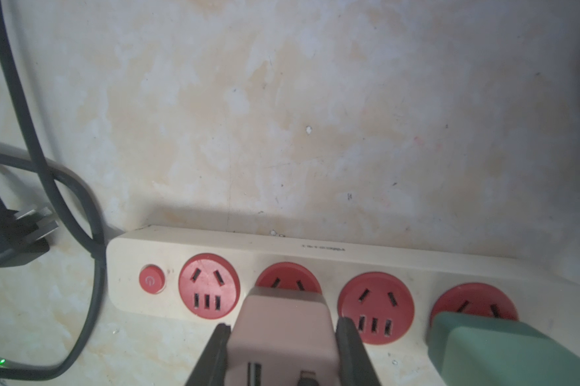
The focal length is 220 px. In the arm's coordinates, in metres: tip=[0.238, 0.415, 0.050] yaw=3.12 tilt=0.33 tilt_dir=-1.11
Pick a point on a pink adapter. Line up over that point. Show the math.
Pink adapter: at (285, 313)
Going straight down, the gripper lands at: (262, 327)
Offset right in the picture ≈ 0.011 m
Offset up in the picture ≈ 0.012 m
Picture right, in the arm's axes = (cos(yaw), sin(yaw)) = (cos(3.12), sin(3.12)) = (-1.000, 0.022)
Picture up, in the arm's axes = (-sin(yaw), cos(yaw)) = (-0.022, -1.000)
Move = offset right × picture right + offset up × picture up = 0.011 × (-1.000, 0.022) + 0.012 × (-0.022, -1.000) = (-0.011, -0.012) m
New position = tip + move = (0.238, 0.415) + (-0.011, -0.012) = (0.227, 0.403) m
Length of the move = √((-0.011)² + (-0.012)²) = 0.016 m
Lined up to begin with (within 0.02 m)? 0.016 < 0.02, so yes
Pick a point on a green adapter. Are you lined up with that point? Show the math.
Green adapter: at (495, 347)
Going straight down, the gripper lands at: (262, 327)
Offset right in the picture ≈ 0.085 m
Offset up in the picture ≈ 0.006 m (as if seen from straight overhead; perspective puts the point's pixel below the landing spot)
Picture right, in the arm's axes = (cos(yaw), sin(yaw)) = (cos(3.12), sin(3.12)) = (-1.000, 0.022)
Picture up, in the arm's axes = (-sin(yaw), cos(yaw)) = (-0.022, -1.000)
Move = offset right × picture right + offset up × picture up = 0.085 × (-1.000, 0.022) + 0.006 × (-0.022, -1.000) = (-0.085, -0.004) m
New position = tip + move = (0.238, 0.415) + (-0.085, -0.004) = (0.153, 0.411) m
Length of the move = √((-0.085)² + (-0.004)²) = 0.085 m
Lined up (within 0.02 m)? 0.085 ≥ 0.02, so no
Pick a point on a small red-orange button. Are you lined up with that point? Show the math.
Small red-orange button: at (152, 280)
Going straight down, the gripper lands at: (262, 327)
Offset right in the picture ≈ -0.059 m
Offset up in the picture ≈ 0.009 m
Picture right, in the arm's axes = (cos(yaw), sin(yaw)) = (cos(3.12), sin(3.12)) = (-1.000, 0.022)
Picture up, in the arm's axes = (-sin(yaw), cos(yaw)) = (-0.022, -1.000)
Move = offset right × picture right + offset up × picture up = -0.059 × (-1.000, 0.022) + 0.009 × (-0.022, -1.000) = (0.059, -0.010) m
New position = tip + move = (0.238, 0.415) + (0.059, -0.010) = (0.297, 0.405) m
Length of the move = √(0.059² + (-0.010)²) = 0.060 m
Lined up (within 0.02 m)? 0.060 ≥ 0.02, so no
